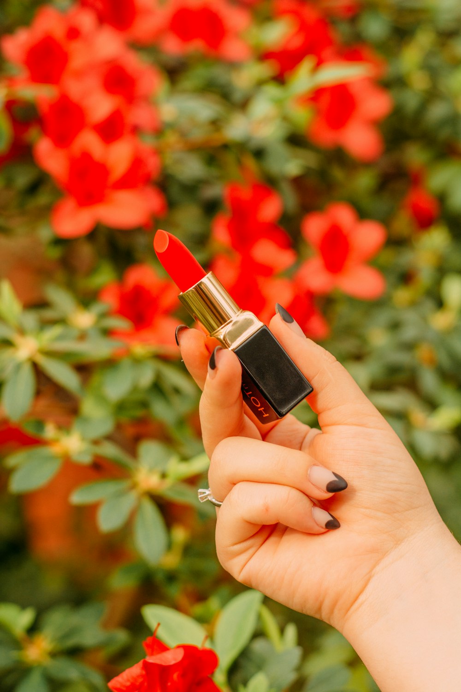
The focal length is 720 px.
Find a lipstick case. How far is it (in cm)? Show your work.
Pixel: (250, 348)
Edge pixels: (197, 282), (292, 408)
Apparent size = sqrt((292 - 197)**2 + (408 - 282)**2) = 158 px
Actual size ~ 4.8 cm
Distance = focal length * actual size / apparent size = 720 * 4.8 / 158 = 21.9 cm
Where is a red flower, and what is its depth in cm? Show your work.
Pixel: (102, 183)
Edge pixels: (38, 164), (162, 196)
Apparent size = sqrt((162 - 38)**2 + (196 - 164)**2) = 128 px
Actual size ~ 5.4 cm
Distance = focal length * actual size / apparent size = 720 * 5.4 / 128 = 30.4 cm
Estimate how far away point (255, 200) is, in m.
0.347
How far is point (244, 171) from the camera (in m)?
0.369
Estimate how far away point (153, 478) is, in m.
0.286
